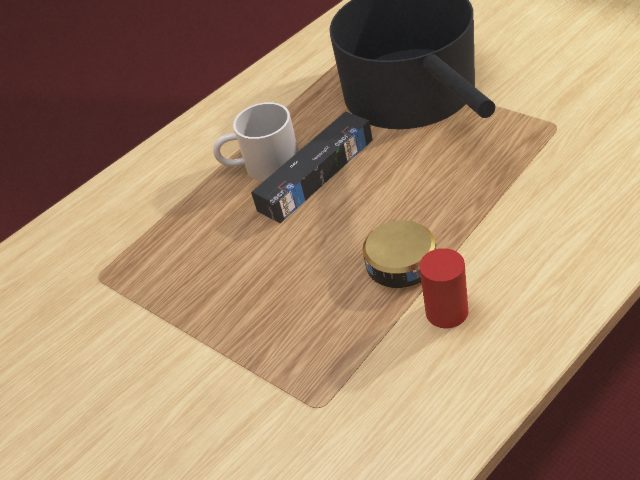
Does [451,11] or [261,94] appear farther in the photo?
[261,94]

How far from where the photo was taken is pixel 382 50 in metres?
1.305

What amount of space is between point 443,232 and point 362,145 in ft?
0.661

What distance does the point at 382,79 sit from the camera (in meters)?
1.127

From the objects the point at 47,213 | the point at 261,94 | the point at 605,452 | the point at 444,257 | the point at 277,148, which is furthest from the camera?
the point at 605,452

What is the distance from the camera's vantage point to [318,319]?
96.9 centimetres

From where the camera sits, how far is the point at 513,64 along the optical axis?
1.246 m

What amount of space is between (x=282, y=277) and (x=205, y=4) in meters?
2.102

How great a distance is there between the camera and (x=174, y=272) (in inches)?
41.88

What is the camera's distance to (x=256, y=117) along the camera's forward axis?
45.89 inches

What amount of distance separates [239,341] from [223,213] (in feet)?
0.730

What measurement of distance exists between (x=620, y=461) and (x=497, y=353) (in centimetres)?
74.4

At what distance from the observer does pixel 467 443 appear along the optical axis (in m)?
0.828

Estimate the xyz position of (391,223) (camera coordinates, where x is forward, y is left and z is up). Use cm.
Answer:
(100.7, -8.5, 2.0)

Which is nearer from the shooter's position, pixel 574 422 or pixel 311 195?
pixel 311 195

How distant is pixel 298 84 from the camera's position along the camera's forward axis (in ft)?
4.286

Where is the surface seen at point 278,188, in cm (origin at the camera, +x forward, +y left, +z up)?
(108.5, 5.3, 6.6)
